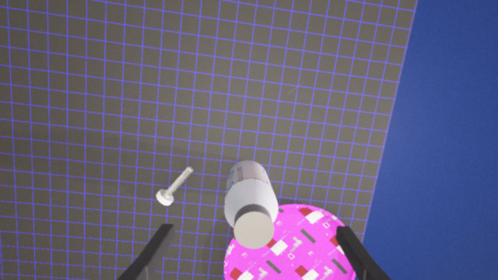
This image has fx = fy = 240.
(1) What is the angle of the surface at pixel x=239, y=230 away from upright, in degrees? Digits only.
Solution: 90
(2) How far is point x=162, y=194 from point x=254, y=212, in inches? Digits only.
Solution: 5.4
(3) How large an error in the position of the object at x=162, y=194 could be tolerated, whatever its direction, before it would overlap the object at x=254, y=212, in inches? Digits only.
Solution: 1.6
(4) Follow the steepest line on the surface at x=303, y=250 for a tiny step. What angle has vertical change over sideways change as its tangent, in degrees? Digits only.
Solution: 0
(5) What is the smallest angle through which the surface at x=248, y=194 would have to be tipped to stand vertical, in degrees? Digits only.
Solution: 26
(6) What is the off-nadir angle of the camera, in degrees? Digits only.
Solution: 11
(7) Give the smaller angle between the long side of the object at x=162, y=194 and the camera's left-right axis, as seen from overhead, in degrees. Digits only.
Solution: 47
